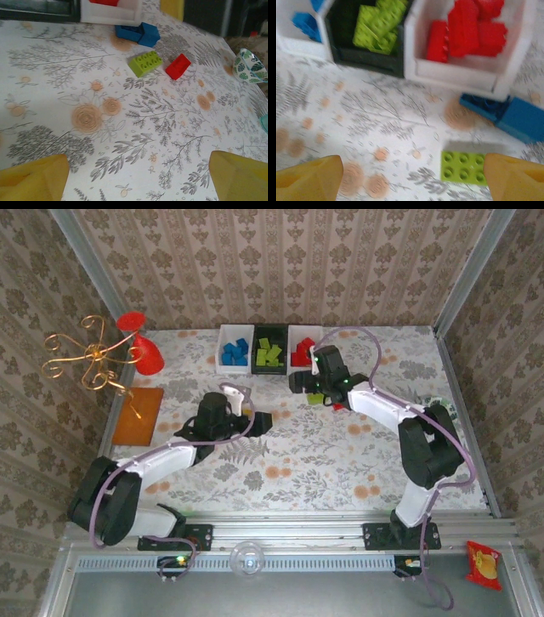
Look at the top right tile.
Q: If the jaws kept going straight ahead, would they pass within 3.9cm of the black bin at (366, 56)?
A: No
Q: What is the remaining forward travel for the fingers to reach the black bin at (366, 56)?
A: About 160mm
